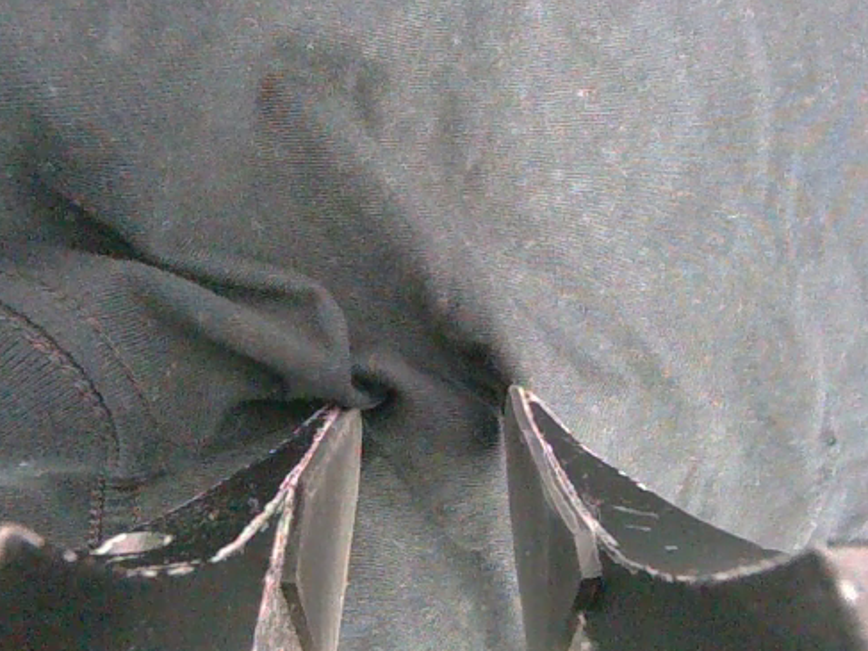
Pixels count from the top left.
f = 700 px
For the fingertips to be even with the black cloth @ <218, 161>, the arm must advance 0.9 inches.
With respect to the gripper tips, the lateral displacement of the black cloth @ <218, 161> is 1.5 inches left.
